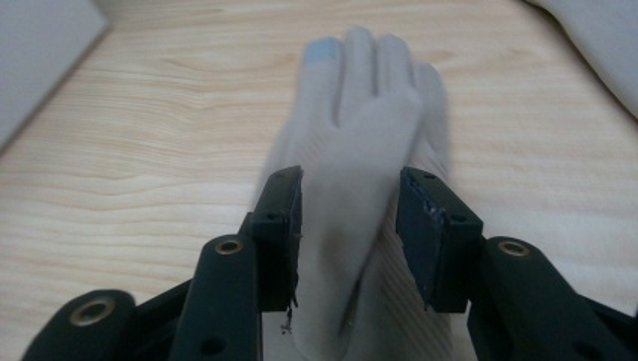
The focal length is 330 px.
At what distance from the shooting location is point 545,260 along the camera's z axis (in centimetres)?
6.3

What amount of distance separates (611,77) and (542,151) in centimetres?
4.8

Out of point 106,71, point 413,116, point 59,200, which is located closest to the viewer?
point 413,116

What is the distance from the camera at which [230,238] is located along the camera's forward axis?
2.82 inches

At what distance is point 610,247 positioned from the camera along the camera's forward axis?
0.377 feet

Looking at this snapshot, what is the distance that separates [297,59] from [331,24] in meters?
0.039

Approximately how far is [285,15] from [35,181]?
18.8cm

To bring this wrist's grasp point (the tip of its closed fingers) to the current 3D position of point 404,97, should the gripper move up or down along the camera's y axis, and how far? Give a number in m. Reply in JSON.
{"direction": "up", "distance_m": 0.041}

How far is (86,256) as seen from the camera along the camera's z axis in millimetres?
152

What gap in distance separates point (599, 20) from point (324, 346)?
0.191m

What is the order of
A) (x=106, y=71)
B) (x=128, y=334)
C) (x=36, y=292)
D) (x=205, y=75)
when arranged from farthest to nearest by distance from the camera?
(x=106, y=71)
(x=205, y=75)
(x=36, y=292)
(x=128, y=334)

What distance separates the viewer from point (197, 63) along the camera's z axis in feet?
0.719

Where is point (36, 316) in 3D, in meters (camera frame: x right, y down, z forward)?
(-0.121, 0.059, 0.139)

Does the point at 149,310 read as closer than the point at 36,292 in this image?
Yes

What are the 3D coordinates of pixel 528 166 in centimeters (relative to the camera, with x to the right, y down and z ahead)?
(8.9, -0.6, 13.7)

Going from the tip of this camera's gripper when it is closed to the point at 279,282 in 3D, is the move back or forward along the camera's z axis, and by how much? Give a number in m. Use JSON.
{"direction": "back", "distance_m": 0.037}

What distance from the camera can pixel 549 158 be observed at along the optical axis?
0.137 m

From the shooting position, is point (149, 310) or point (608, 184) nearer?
point (149, 310)

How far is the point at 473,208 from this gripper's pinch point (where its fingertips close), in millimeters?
57

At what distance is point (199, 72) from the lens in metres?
0.213

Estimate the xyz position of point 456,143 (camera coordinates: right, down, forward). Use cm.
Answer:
(6.3, -1.7, 14.9)

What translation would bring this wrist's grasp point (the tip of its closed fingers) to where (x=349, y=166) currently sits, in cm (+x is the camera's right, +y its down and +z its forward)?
(0.2, -1.1, 0.4)

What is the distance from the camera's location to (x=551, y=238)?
12.0 cm

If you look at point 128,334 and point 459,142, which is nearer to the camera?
point 128,334

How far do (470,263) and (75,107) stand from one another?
252 millimetres

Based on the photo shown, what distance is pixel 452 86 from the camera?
168 mm

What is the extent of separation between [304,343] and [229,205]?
0.079 meters
